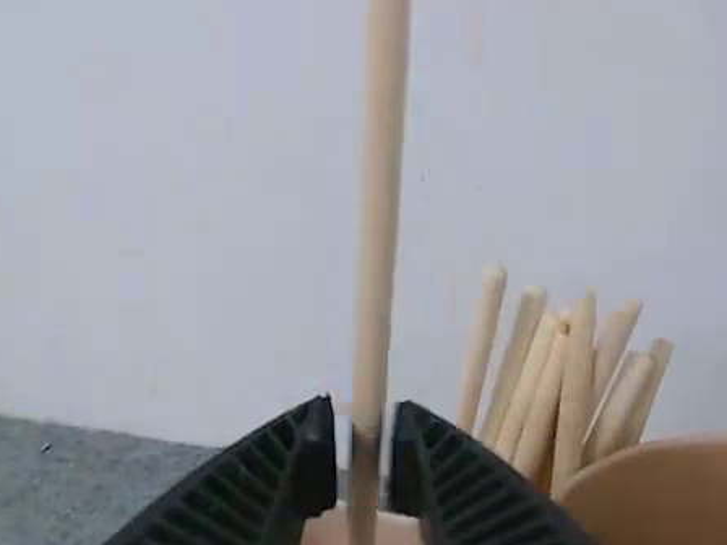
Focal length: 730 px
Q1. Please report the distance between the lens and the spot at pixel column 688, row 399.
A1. 14.4 inches

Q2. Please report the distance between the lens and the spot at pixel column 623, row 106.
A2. 12.1 inches

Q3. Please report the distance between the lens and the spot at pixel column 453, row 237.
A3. 14.5 inches

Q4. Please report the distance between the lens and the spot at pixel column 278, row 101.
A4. 14.6 inches

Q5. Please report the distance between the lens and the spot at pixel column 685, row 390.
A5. 14.4 inches

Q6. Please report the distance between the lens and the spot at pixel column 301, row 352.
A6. 17.4 inches

